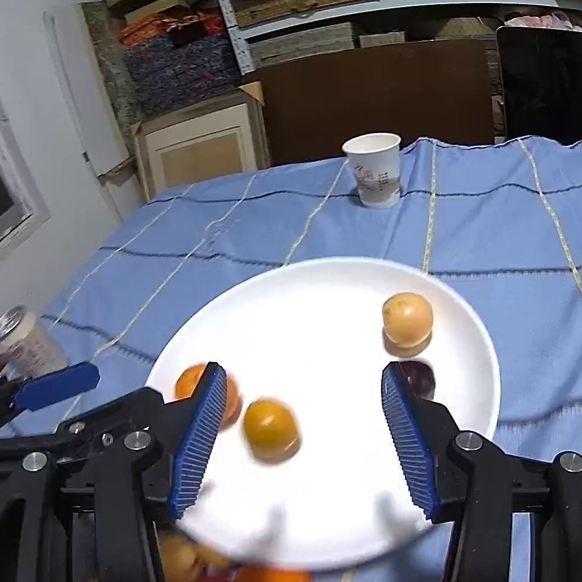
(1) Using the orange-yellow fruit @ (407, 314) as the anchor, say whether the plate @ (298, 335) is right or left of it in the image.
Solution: left
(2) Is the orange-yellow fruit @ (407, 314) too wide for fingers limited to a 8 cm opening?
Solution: No
